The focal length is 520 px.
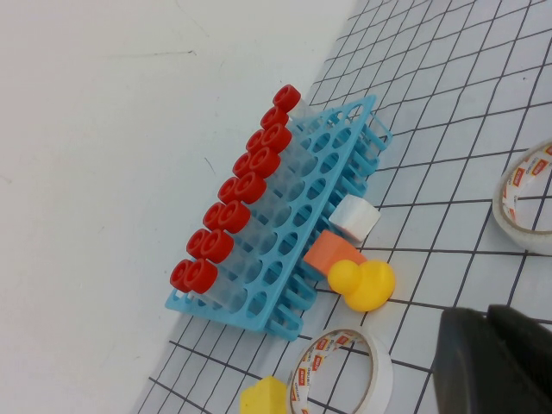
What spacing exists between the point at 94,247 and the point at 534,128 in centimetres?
47.1

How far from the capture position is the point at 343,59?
79.8 centimetres

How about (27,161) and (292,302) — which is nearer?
(292,302)

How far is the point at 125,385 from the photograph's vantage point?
0.63 metres

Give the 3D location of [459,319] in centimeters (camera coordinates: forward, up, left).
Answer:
(10.5, -2.1, -3.6)

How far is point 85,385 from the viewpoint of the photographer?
1.971 ft

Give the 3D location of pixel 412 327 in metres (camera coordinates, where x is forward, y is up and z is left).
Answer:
(0.391, -0.086, -0.100)

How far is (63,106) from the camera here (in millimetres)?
596

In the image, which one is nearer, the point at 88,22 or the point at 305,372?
the point at 305,372

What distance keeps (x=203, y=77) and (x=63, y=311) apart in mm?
345

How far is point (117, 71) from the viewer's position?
63.5cm

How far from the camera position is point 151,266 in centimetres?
65.4

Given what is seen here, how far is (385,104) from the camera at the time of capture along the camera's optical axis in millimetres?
619

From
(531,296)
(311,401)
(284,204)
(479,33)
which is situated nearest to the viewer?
(531,296)

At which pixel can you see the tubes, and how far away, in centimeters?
(226, 216), 49.1 centimeters

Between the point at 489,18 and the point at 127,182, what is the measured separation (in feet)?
1.48

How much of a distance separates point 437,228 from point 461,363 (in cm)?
35.3

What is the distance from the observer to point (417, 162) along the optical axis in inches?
19.94

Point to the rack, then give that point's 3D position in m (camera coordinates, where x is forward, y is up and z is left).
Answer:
(302, 234), at (0.483, -0.021, -0.022)
